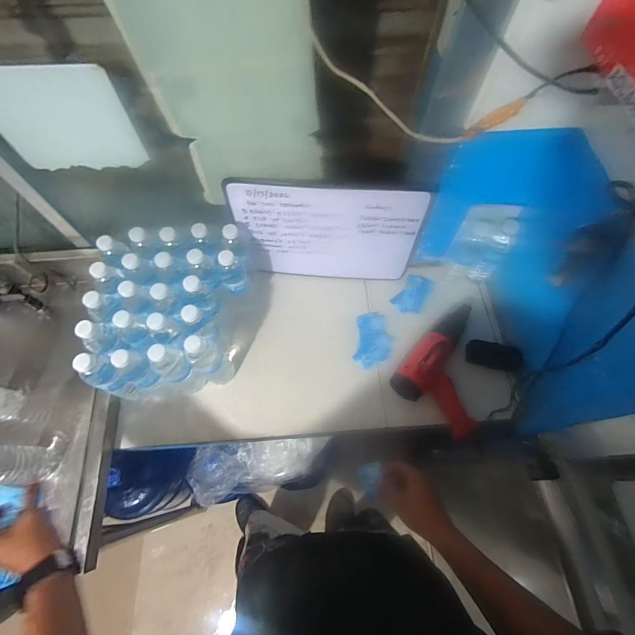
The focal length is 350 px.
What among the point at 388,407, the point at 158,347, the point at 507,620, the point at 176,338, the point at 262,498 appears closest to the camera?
the point at 507,620

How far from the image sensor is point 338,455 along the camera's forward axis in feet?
4.759

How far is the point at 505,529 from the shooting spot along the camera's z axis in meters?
1.407

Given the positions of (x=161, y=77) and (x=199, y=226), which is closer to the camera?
(x=161, y=77)

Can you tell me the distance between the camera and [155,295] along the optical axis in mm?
654

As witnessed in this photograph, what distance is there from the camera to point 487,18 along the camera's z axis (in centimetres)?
43.4

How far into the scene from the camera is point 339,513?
1.382 meters

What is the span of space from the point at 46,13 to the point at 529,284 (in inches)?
40.37

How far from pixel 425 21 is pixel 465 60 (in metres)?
0.266

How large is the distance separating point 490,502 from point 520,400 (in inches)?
38.38

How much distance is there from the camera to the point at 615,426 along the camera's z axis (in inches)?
38.34

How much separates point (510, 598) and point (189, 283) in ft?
2.202

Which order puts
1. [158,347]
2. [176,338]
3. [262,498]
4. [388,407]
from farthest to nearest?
[262,498] → [388,407] → [176,338] → [158,347]

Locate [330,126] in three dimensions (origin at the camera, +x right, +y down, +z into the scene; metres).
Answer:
(0.033, -0.470, 0.857)

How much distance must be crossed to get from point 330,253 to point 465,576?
2.027ft

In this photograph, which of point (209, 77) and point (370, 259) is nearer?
point (209, 77)

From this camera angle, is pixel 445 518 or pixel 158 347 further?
pixel 158 347

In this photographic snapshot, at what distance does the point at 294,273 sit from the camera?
2.844 ft

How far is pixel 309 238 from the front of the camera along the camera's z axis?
29.85 inches

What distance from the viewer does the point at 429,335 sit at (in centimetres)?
78.1

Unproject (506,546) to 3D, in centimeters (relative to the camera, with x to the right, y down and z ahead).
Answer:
(77.1, 93.5, 141.9)

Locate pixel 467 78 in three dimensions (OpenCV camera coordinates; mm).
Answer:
(216, -343, 499)

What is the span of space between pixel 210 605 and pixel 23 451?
3.428 ft
